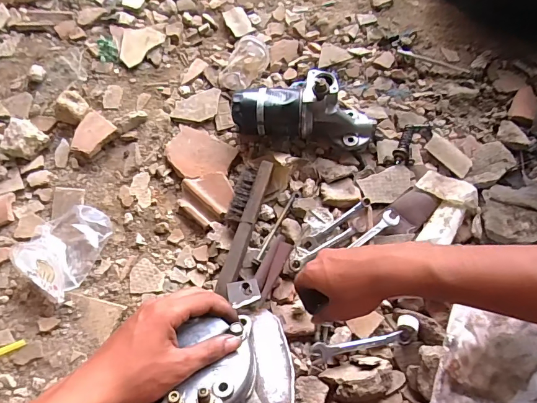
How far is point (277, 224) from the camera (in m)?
0.587
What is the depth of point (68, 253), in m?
0.519
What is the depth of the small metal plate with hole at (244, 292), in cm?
46.4
